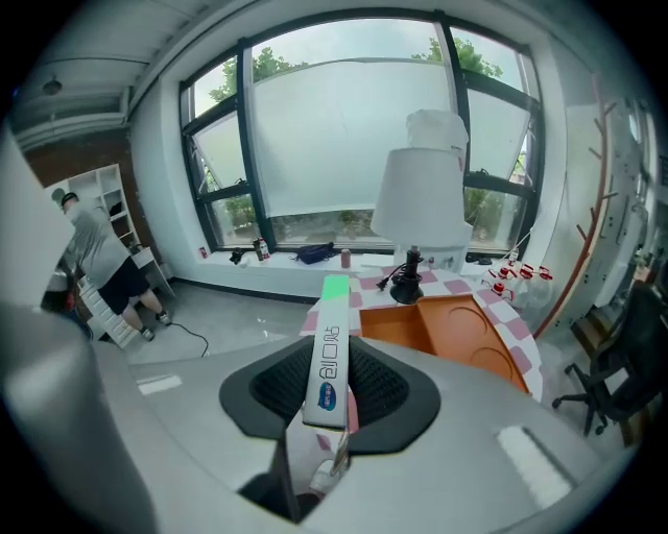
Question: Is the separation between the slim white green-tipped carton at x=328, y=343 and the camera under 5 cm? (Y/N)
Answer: N

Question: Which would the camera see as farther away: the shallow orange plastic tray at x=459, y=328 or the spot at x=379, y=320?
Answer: spot at x=379, y=320

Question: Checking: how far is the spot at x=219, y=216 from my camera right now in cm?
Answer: 161

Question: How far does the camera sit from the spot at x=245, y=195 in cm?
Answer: 141

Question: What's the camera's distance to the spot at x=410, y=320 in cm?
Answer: 34

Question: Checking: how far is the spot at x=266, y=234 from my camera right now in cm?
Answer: 146

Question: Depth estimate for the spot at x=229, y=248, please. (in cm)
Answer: 169

